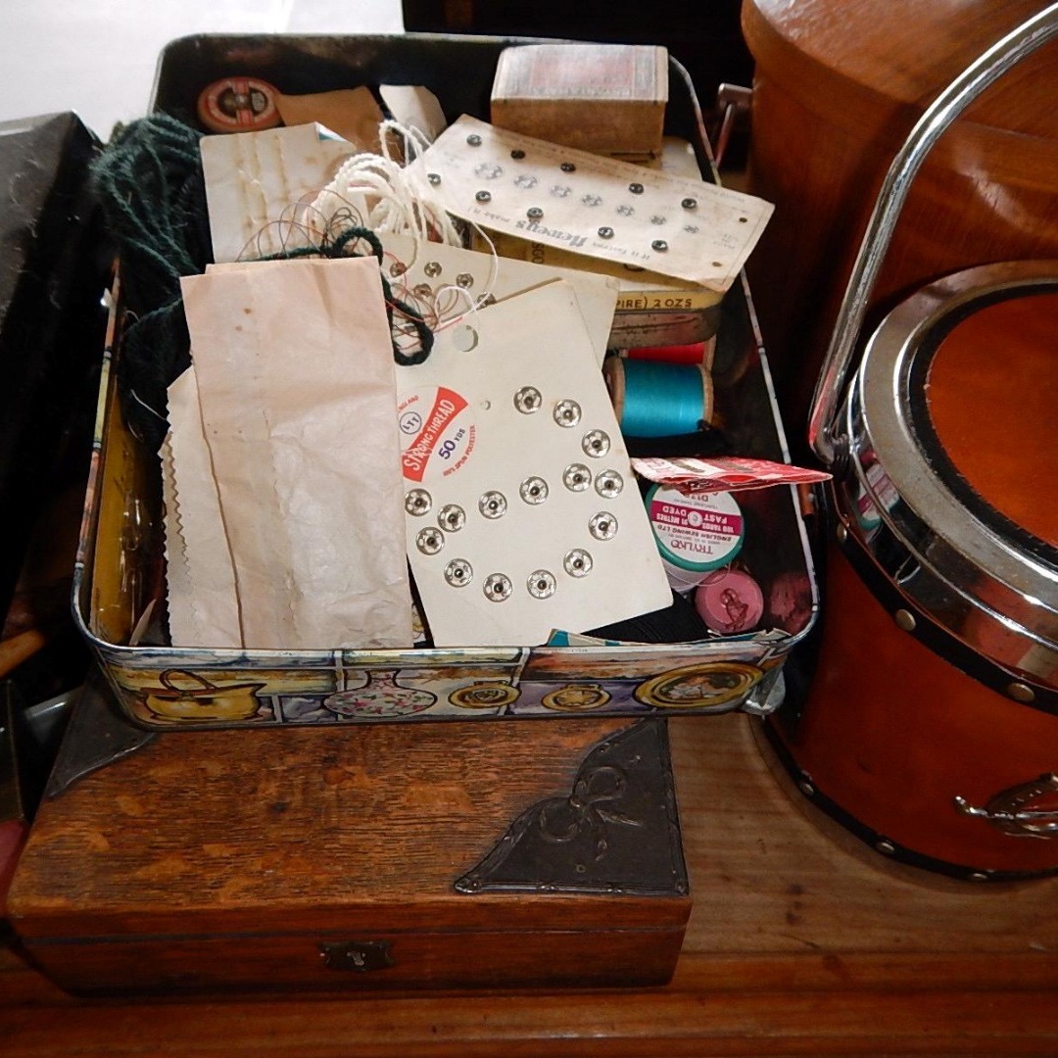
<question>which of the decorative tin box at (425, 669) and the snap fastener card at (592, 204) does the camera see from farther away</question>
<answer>The snap fastener card.</answer>
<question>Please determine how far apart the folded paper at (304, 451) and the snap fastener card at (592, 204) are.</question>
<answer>Best guess: 0.132 meters.</answer>
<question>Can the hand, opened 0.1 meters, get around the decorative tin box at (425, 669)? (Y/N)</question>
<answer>N</answer>
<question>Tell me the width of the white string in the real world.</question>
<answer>Best guess: 0.046 meters.</answer>
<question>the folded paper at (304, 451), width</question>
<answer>Something like 0.062 meters.</answer>
